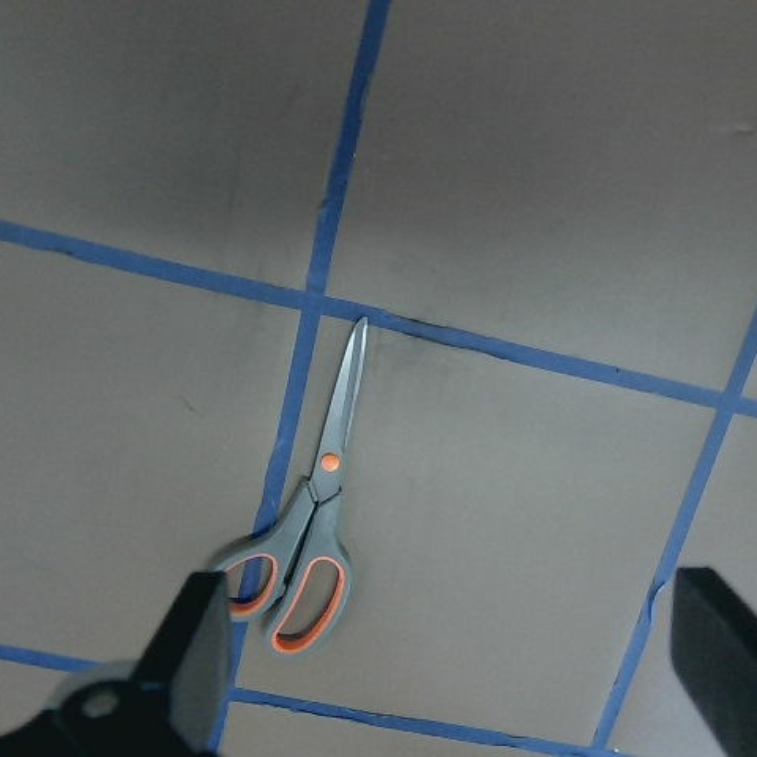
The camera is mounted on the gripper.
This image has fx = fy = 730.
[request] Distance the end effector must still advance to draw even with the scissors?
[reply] 241 millimeters.
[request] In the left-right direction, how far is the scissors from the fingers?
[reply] Left by 61 millimeters.
